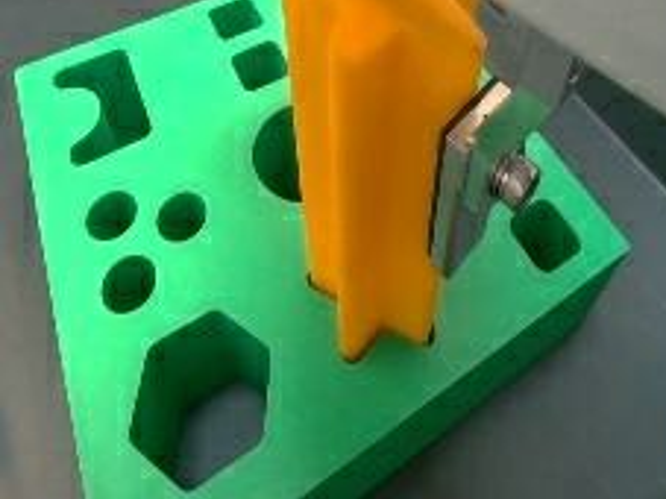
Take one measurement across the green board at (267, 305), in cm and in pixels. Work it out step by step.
Real size ≈ 23.9 cm
Opposite edges: (69, 50), (394, 467)
Size in pixels = sqrt((394 - 69)^2 + (467 - 50)^2) = 529 px
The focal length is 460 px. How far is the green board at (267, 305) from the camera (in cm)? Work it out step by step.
Distance = focal length * real size / size in pixels = 460 * 23.9 / 529 = 20.8 cm
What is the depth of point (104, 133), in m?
0.234
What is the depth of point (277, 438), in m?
0.161
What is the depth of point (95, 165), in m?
0.215
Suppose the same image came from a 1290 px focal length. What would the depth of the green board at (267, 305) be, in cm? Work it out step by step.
Distance = focal length * real size / size in pixels = 1290 * 23.9 / 529 = 58.3 cm
